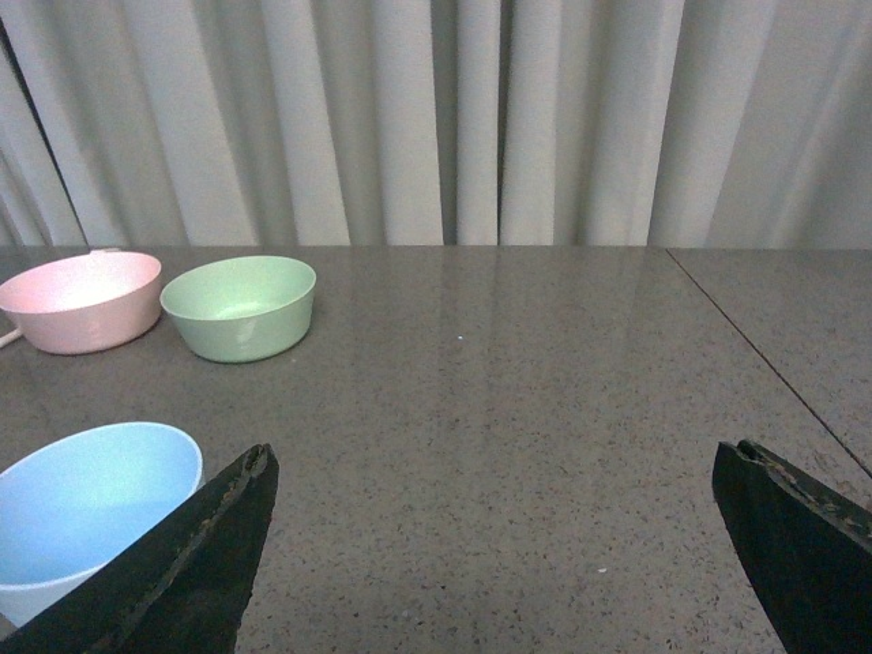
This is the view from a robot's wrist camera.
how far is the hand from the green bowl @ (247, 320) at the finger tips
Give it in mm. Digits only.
320

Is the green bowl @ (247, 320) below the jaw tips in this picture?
no

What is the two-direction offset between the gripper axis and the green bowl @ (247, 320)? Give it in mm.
left by 144, down by 115

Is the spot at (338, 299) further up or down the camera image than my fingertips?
up

